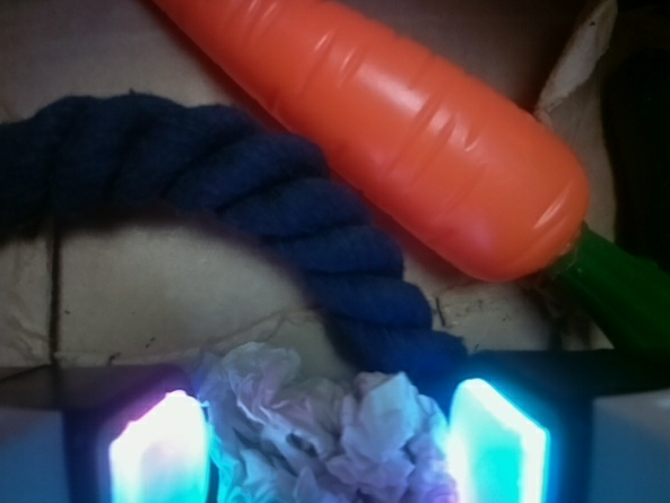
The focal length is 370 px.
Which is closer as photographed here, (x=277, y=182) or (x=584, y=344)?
(x=277, y=182)

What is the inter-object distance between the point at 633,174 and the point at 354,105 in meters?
0.075

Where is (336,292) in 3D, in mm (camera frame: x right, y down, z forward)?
(0, 7, 65)

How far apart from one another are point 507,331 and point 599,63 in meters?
0.071

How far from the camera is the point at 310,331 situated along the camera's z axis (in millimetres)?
73

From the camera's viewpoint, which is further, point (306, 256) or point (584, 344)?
point (584, 344)

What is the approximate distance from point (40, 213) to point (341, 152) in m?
0.053

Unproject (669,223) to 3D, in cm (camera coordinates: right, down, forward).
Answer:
(7.9, -0.7, 8.5)

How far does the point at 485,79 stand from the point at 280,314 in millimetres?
70

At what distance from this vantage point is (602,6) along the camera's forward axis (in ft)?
0.231

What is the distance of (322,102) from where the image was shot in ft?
0.201

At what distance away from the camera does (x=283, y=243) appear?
6.4 centimetres

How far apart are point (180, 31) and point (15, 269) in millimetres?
54

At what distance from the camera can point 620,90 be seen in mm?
88

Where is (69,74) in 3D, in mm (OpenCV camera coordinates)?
(-49, -33, 63)

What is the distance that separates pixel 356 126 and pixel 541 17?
2.73 inches

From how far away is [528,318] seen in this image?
88mm

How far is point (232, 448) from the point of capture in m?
0.066

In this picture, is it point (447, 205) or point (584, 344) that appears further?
point (584, 344)

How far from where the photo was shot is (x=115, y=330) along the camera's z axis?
0.207 feet

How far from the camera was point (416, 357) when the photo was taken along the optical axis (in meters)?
0.069
